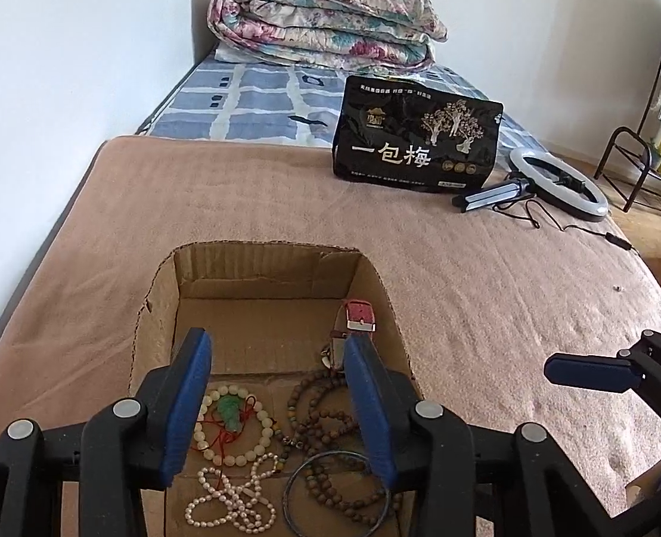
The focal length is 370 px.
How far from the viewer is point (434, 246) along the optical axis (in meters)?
0.435

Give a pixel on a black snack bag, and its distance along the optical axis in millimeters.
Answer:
(417,137), 470 millimeters

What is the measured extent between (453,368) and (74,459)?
308mm

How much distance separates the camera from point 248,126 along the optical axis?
2.027 feet

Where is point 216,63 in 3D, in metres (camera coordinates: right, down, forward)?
(-0.327, -0.615, 0.941)

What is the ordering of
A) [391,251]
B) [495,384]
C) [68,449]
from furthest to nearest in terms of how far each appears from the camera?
[391,251]
[495,384]
[68,449]

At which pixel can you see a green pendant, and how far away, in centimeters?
[235, 415], 24.2 centimeters

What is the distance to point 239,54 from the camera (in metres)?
0.930

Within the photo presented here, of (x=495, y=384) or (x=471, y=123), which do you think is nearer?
(x=495, y=384)

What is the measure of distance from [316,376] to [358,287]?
0.085 m

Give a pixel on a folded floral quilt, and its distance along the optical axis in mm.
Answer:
(321, 19), 905 mm

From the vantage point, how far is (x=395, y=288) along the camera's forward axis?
37.4 cm

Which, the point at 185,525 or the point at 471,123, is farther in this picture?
the point at 471,123

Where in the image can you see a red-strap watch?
[360,315]

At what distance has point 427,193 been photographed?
1.722 ft

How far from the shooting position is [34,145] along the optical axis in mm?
285

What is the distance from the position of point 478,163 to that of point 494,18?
1401 mm

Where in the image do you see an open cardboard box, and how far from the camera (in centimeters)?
(160,298), 25.4 centimeters

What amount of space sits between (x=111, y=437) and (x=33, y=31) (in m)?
0.413

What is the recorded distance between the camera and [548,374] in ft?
0.569

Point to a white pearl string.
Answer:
(231,508)

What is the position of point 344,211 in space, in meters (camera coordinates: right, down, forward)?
(0.017, -0.069, 0.451)

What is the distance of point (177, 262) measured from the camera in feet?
0.919
